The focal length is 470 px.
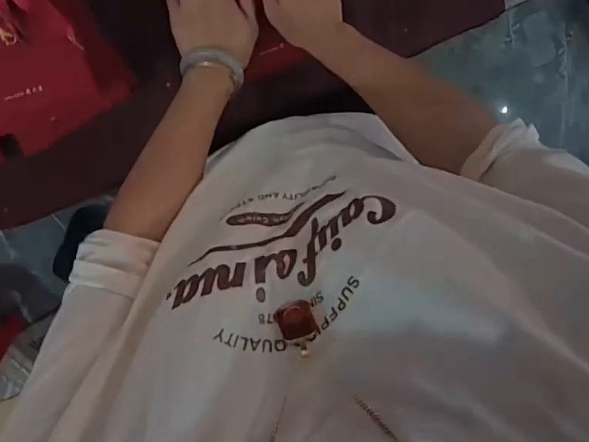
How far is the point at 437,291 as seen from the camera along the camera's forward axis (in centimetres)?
21.6

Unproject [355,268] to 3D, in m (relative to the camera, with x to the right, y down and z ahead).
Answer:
(0.032, 0.025, 0.245)

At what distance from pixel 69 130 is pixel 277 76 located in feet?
0.869

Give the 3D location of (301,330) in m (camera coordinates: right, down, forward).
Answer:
(0.005, 0.056, 0.242)

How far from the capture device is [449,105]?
37.6cm

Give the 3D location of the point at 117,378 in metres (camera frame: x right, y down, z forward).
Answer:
(-0.089, 0.088, 0.232)

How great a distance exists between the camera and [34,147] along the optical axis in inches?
18.45

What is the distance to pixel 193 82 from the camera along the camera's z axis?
0.423 m

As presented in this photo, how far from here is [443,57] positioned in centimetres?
149.4

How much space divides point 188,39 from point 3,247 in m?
1.259

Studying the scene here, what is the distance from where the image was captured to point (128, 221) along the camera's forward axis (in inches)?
13.62

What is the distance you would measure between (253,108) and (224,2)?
0.173m

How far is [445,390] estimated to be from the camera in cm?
17.8

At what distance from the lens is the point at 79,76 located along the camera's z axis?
1.302 feet

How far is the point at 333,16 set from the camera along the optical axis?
0.447 m
